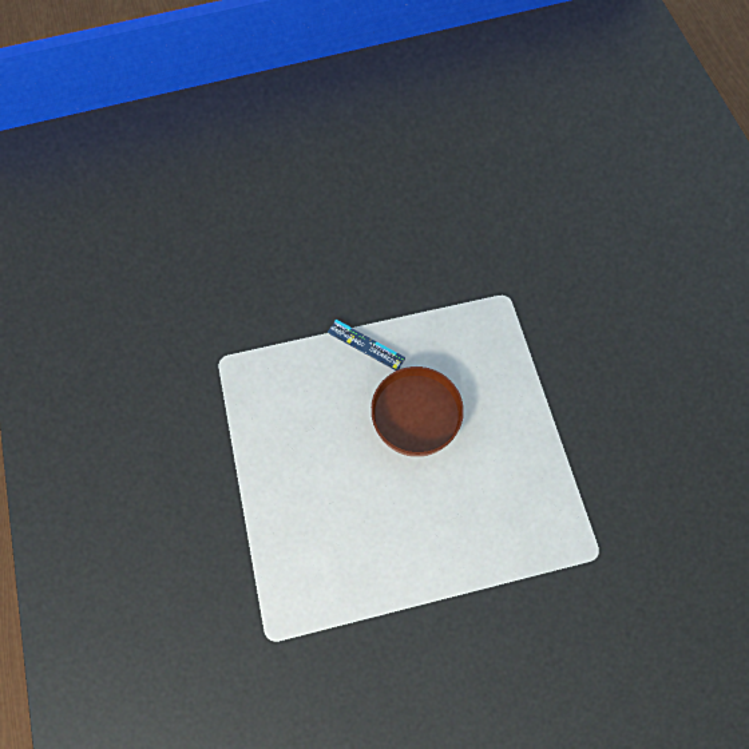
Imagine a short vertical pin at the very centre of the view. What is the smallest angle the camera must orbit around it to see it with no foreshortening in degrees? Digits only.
68
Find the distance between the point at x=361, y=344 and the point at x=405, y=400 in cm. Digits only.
10
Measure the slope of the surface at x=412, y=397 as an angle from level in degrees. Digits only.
0
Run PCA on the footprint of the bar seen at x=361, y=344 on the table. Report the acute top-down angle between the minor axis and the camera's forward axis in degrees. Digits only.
31
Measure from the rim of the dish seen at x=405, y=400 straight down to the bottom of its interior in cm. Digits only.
2
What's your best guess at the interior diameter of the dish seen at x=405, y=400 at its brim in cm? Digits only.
11
